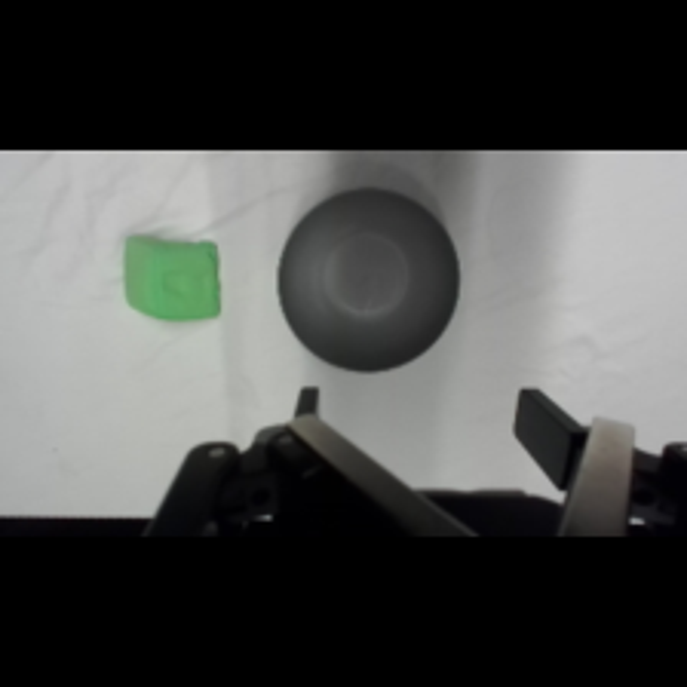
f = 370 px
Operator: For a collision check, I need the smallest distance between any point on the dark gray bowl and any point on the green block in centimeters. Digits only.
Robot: 8
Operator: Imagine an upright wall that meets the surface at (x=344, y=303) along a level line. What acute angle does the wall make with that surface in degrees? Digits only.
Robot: 88
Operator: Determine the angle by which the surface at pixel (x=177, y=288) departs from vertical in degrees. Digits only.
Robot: 52
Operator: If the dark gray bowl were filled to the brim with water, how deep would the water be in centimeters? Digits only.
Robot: 5
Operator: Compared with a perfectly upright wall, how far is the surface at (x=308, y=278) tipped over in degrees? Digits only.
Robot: 41
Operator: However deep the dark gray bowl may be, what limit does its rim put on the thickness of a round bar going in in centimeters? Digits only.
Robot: 17
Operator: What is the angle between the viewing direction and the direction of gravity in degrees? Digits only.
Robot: 15
